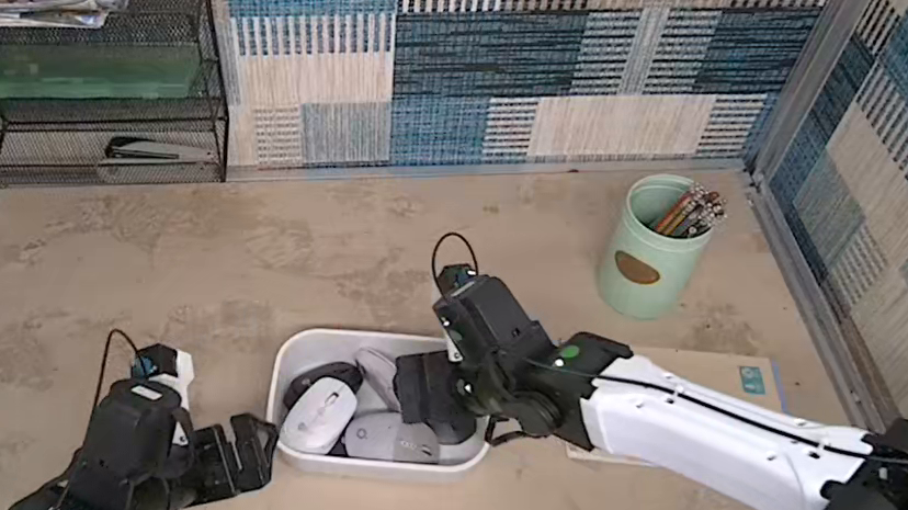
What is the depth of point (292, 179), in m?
1.263
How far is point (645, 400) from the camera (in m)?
0.576
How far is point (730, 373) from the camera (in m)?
1.009
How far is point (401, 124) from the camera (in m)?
1.211
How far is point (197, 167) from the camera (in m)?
1.094
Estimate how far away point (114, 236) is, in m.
1.164
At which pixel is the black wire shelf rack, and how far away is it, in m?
(30, 115), 1.171 m
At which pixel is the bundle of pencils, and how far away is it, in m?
(696, 211), 0.941 m
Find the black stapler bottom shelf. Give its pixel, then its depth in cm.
(149, 147), 111.6 cm
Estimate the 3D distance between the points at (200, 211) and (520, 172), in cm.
48.2
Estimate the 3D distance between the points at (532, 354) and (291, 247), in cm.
51.9
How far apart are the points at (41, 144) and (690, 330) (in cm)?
92.7
